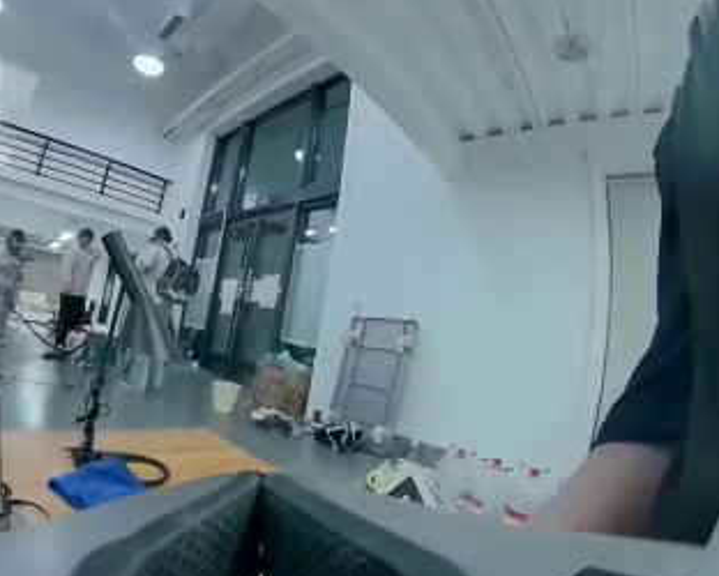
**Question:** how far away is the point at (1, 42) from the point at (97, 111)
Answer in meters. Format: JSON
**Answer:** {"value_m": 1.86}

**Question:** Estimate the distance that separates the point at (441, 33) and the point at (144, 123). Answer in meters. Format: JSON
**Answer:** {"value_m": 5.19}

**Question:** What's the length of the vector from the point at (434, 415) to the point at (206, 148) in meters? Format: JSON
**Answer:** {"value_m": 5.24}

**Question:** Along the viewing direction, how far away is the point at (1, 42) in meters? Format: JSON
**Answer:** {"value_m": 2.59}

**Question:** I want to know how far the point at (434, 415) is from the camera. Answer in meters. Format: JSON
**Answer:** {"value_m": 2.65}

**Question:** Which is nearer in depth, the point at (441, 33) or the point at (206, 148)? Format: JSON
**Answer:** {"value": "point at (441, 33)"}

